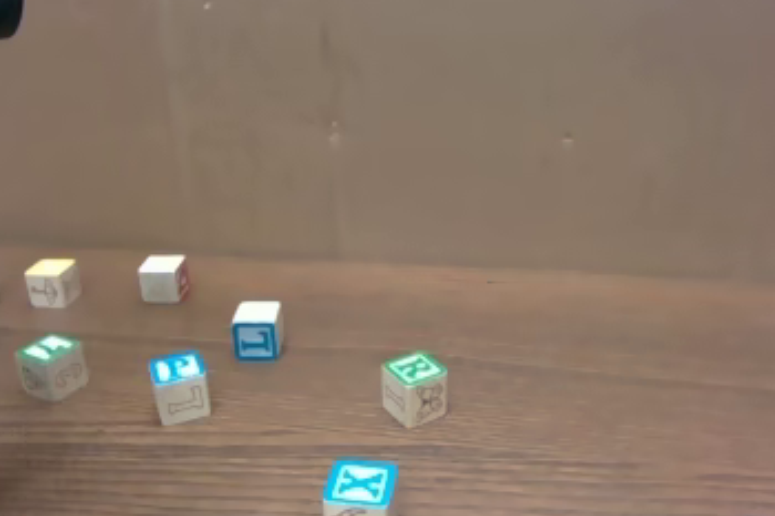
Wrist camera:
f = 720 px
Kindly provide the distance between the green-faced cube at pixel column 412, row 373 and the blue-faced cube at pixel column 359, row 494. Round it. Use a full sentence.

Measured in 3D, the distance from the green-faced cube at pixel column 412, row 373 to the blue-faced cube at pixel column 359, row 494 is 0.11 m.

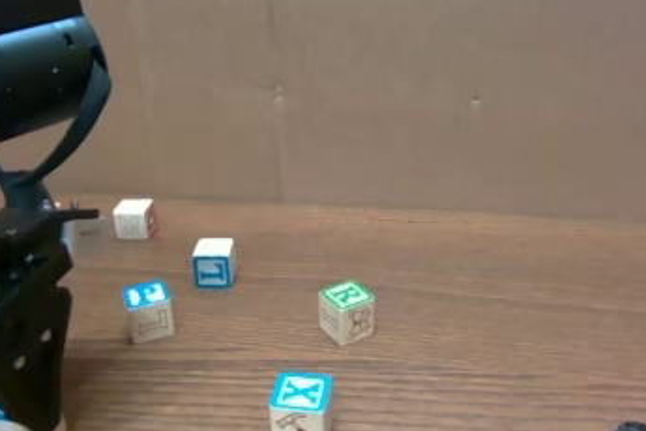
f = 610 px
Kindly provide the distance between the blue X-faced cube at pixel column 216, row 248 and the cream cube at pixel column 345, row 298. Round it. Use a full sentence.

Measured in 3D, the distance from the blue X-faced cube at pixel column 216, row 248 to the cream cube at pixel column 345, row 298 is 0.13 m.

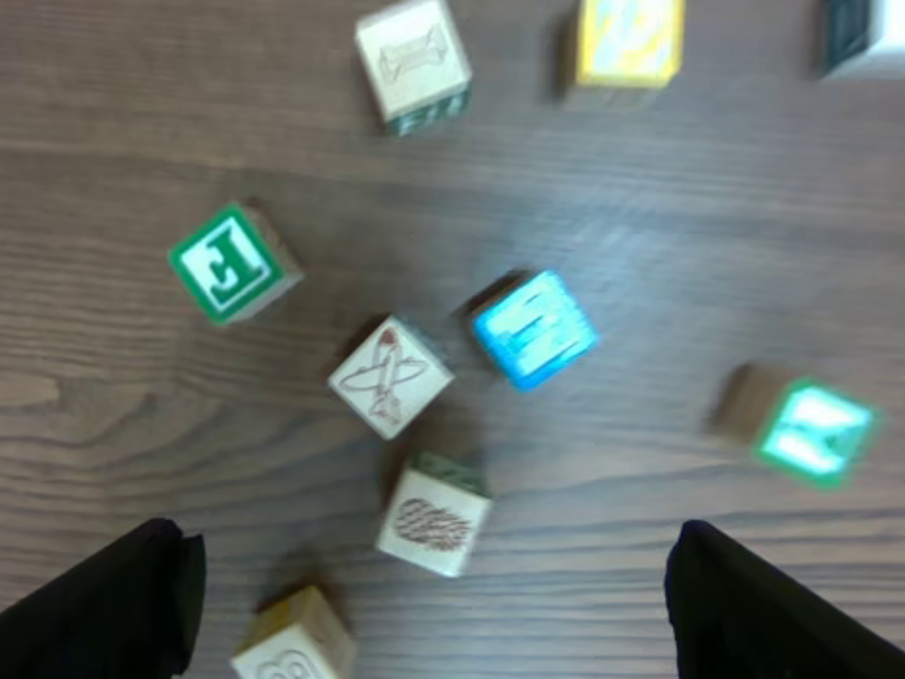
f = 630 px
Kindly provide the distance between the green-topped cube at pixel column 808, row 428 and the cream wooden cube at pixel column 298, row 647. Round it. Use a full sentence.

Measured in 3D, the distance from the green-topped cube at pixel column 808, row 428 to the cream wooden cube at pixel column 298, row 647 is 0.19 m.

